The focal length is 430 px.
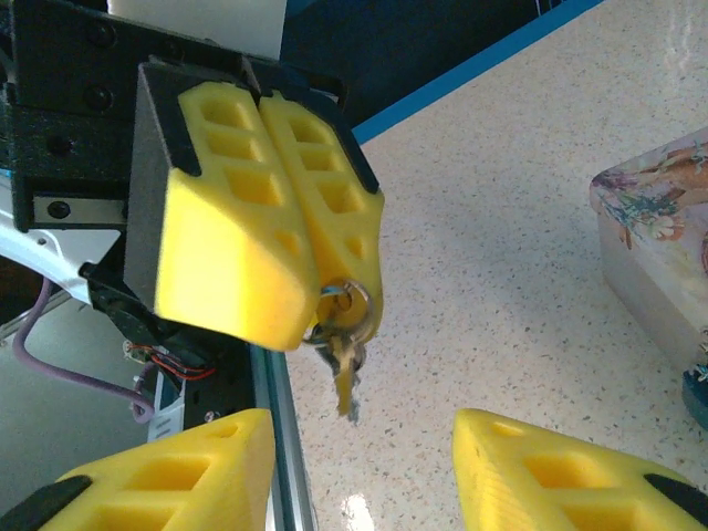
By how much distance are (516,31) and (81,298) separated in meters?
0.661

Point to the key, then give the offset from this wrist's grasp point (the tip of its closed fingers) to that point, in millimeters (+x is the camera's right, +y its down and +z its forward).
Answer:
(345, 376), offset (-3, -12, -3)

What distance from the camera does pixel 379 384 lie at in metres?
0.339

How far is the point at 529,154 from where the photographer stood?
0.437 m

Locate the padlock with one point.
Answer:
(697, 393)

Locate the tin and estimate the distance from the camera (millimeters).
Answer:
(664, 254), 211 millimeters

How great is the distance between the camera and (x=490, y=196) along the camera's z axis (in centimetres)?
42.2

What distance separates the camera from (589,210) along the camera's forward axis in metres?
0.358

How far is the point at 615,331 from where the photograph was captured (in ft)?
0.931

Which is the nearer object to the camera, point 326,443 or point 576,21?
point 326,443

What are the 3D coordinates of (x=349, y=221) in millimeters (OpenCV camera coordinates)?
(-1, -11, 98)

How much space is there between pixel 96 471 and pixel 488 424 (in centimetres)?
6.6

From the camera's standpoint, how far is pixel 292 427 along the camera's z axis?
1.156 feet

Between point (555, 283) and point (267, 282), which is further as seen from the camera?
point (555, 283)

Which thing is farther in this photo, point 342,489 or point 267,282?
point 342,489

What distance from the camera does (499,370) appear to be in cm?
30.3

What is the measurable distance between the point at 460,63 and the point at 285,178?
0.650 metres

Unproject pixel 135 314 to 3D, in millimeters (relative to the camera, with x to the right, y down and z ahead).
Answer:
(-175, 36, 343)

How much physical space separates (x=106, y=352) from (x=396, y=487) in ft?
1.465

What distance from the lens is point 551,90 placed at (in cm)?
49.3
